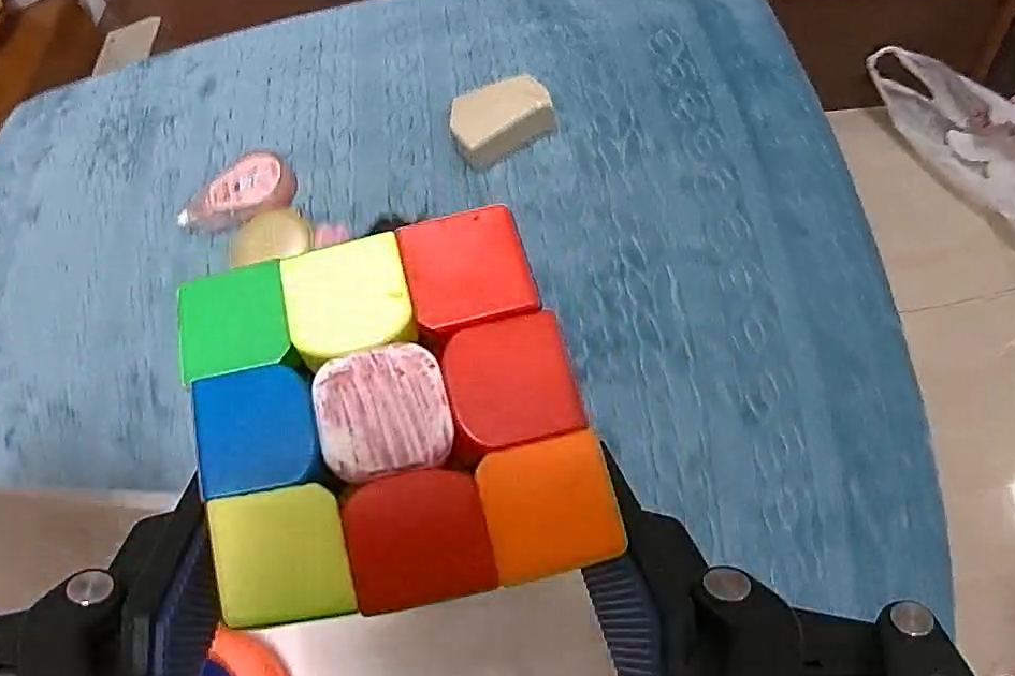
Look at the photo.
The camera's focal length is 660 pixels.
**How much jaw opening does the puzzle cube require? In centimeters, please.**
I'd put it at 1.8 cm.

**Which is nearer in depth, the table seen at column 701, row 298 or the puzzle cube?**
It looks like the puzzle cube is nearer.

